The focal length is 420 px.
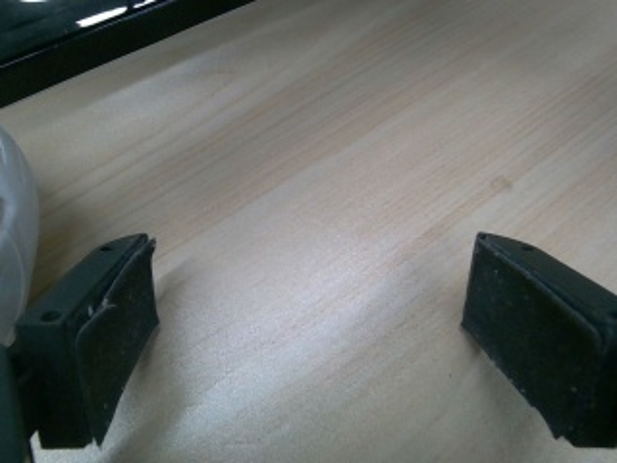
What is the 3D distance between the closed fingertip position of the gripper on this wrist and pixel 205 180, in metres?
0.038

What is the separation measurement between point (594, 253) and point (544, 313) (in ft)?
0.197

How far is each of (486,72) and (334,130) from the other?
61 mm

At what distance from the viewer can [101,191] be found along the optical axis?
0.383 ft

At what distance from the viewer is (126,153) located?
124 millimetres

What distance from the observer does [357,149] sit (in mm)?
132

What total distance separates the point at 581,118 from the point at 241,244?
11.7 cm

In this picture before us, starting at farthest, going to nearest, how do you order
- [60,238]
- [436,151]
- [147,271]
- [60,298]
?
1. [436,151]
2. [60,238]
3. [147,271]
4. [60,298]

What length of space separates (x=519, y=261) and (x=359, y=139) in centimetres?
6.8

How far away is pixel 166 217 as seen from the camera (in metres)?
0.115

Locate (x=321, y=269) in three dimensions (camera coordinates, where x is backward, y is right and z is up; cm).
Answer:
(-11.1, 0.3, -1.0)

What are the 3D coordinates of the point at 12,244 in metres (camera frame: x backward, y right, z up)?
(-0.079, -0.060, -0.003)

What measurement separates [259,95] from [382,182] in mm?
51

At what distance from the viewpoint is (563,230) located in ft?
0.396

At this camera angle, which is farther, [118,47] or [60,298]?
[118,47]

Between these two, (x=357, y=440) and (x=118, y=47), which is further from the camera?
(x=118, y=47)

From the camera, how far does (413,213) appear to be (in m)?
0.122

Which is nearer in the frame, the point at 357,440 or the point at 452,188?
the point at 357,440

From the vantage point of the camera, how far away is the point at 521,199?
0.409 ft

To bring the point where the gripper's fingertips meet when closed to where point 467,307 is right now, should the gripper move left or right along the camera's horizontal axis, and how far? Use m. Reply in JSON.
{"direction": "right", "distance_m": 0.038}

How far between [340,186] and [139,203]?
5.9 centimetres

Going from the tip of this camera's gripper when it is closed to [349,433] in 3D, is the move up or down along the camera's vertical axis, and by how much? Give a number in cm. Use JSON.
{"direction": "down", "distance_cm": 3.8}

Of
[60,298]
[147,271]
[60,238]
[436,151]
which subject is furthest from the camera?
[436,151]

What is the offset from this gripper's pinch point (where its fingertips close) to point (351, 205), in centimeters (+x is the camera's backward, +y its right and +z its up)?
(-0.9, 1.2, 1.4)

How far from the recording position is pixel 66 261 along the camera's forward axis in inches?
4.18

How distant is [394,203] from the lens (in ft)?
0.403

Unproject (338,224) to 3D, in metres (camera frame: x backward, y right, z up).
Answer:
(-0.118, 0.008, 0.002)
